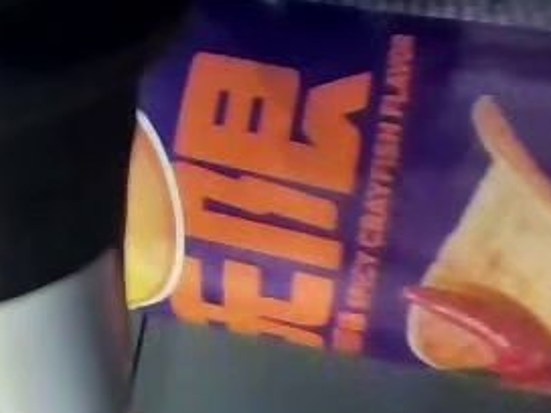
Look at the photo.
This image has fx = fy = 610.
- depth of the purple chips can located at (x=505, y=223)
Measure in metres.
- Roughly 0.091 m from the viewpoint.
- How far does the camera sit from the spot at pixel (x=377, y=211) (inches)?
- Estimated at 3.6 in.
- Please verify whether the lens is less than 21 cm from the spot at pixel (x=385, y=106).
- yep
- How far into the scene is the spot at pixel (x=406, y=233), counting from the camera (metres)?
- Somewhere near 0.093 m.
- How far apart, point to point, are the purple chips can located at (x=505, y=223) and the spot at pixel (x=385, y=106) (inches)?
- ~0.9 in
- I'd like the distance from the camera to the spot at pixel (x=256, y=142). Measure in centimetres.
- About 9.2 cm.
